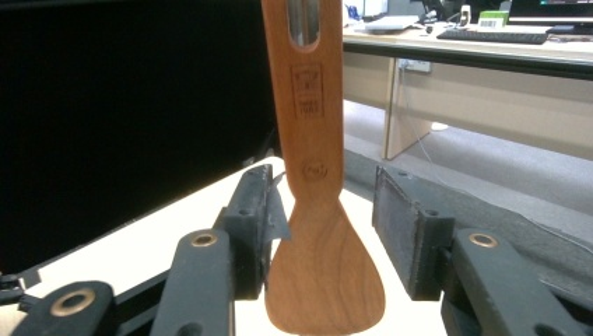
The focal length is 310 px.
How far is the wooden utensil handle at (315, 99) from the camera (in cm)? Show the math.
Actual span ≈ 1.9 cm
Edge pixels: (276, 101), (342, 98)
Apparent span = √((342 - 276)² + (101 - 98)²) = 66 px
Depth = focal length × actual span / apparent span = 310 × 1.9 / 66 = 8.9 cm
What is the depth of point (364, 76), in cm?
173.6
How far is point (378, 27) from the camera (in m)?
1.510
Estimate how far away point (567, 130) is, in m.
1.244
